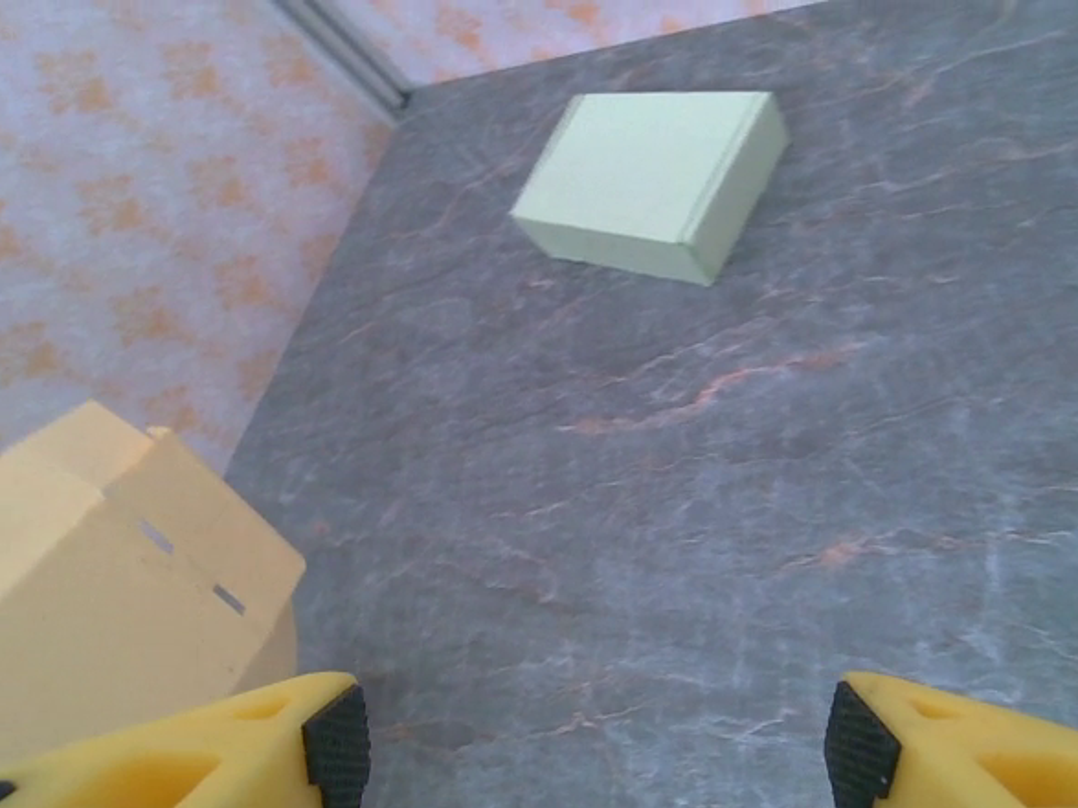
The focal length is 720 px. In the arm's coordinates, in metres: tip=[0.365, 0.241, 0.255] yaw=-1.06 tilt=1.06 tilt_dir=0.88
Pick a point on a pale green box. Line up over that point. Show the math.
Pale green box: at (649, 182)
Going straight down, the gripper lands at: (940, 781)
Gap right in the image ≈ -0.082 m
Gap up in the image ≈ 0.316 m
Image right, in the arm's axes = (cos(yaw), sin(yaw)) = (cos(-1.06), sin(-1.06)) = (0.489, -0.872)
Image up, in the arm's axes = (-sin(yaw), cos(yaw)) = (0.872, 0.489)
Move = gap right × image right + gap up × image up = -0.082 × (0.489, -0.872) + 0.316 × (0.872, 0.489) = (0.235, 0.226) m
Goal = tip + move = (0.365, 0.241) + (0.235, 0.226) = (0.600, 0.467) m
Length of the move = √(0.235² + 0.226²) = 0.326 m
Already lined up (within 0.02 m)? 0.326 ≥ 0.02, so no
